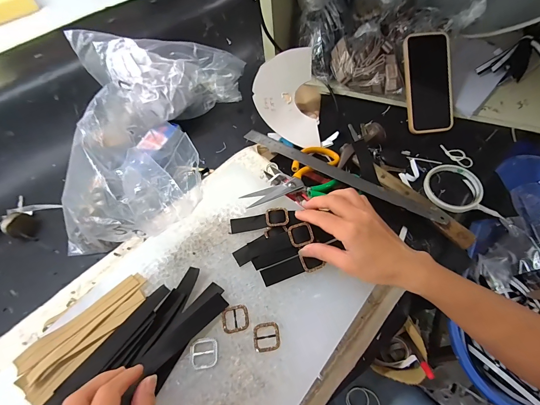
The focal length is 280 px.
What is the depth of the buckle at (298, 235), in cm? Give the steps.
Edge pixels: (289, 239), (312, 230)
Real size ≈ 3.0 cm
Size in the image = √((312 − 289)² + (239 − 230)²) = 25 px
Depth = focal length × real size ÷ size in the image = 280 × 3.0 ÷ 25 = 33.6 cm
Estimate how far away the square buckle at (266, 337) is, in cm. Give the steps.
Edge pixels: (266, 322), (266, 352)
Real size ≈ 3.2 cm
Size in the image = 352 − 322 = 30 px
Depth = focal length × real size ÷ size in the image = 280 × 3.2 ÷ 30 = 29.9 cm
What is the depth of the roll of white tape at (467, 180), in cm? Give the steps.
Edge pixels: (423, 189), (483, 189)
Real size ≈ 9.6 cm
Size in the image = 483 − 423 = 60 px
Depth = focal length × real size ÷ size in the image = 280 × 9.6 ÷ 60 = 44.8 cm
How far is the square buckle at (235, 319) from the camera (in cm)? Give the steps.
Edge pixels: (235, 305), (235, 332)
Real size ≈ 3.0 cm
Size in the image = 332 − 305 = 27 px
Depth = focal length × real size ÷ size in the image = 280 × 3.0 ÷ 27 = 31.1 cm
